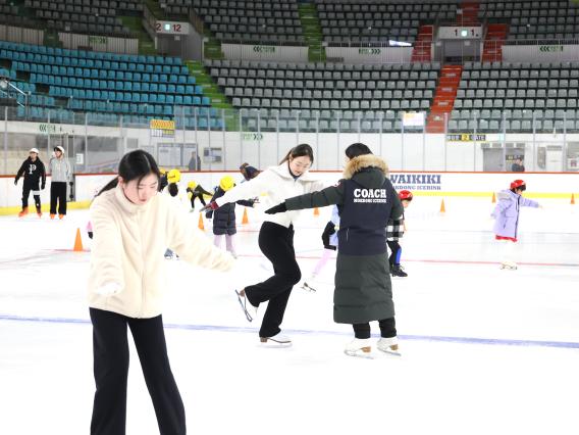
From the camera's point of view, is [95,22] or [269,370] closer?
[269,370]

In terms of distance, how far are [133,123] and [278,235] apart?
73.4ft

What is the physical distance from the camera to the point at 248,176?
10.7 m

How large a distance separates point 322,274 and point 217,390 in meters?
6.08

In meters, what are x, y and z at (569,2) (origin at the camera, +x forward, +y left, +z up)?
(46.38, -13.90, 10.66)

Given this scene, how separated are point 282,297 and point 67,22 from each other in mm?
36812

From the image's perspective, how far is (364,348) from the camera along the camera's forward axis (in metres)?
6.40

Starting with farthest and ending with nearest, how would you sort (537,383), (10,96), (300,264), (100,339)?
(10,96) → (300,264) → (537,383) → (100,339)

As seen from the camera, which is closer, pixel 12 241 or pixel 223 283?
pixel 223 283

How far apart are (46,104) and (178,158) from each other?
186 inches

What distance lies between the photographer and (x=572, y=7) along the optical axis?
1804 inches

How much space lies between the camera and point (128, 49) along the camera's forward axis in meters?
42.8

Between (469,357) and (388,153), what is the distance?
2722 centimetres

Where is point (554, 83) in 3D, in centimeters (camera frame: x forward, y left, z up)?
(4045, -1146, 581)

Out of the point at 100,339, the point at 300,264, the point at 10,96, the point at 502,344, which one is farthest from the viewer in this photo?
the point at 10,96

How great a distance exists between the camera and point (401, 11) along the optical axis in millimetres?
47195

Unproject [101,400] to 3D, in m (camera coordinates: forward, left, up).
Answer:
(3.75, 0.75, -0.73)

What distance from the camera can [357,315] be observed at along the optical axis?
6.24 metres

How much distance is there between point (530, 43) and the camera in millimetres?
44294

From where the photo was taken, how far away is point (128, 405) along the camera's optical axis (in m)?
5.07

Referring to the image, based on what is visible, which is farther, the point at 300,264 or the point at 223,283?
the point at 300,264

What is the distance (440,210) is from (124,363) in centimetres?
2130

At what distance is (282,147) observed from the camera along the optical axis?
110 ft
